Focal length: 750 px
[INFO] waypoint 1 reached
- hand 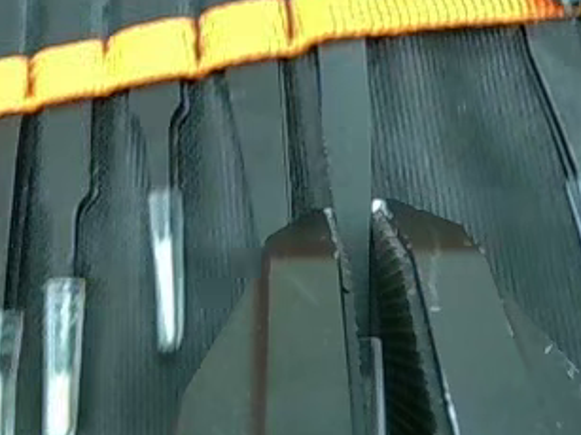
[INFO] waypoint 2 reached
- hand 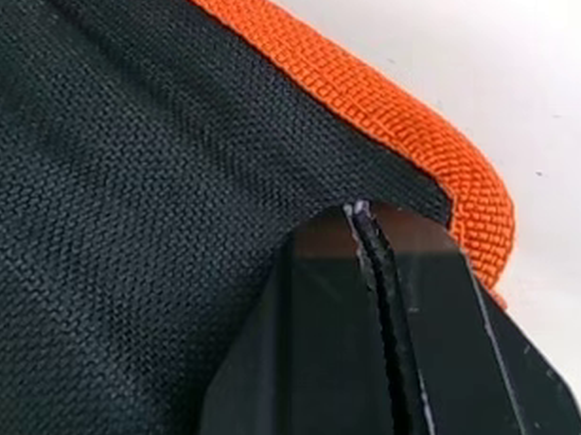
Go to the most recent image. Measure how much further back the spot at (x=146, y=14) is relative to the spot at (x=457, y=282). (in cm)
About 3.8 cm.
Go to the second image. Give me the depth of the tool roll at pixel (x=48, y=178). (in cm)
Approximately 9.3 cm.
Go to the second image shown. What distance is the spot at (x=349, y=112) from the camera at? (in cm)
Estimated at 10.9 cm.
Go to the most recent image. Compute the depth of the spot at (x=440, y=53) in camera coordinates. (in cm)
The depth is 14.5 cm.
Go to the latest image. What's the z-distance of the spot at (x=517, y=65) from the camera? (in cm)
Its depth is about 14.9 cm.
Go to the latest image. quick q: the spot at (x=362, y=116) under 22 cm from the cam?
Yes.
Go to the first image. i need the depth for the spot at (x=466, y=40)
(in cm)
Estimated at 11.3 cm.
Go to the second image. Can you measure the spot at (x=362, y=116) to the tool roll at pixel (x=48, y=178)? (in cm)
That's roughly 4.5 cm.
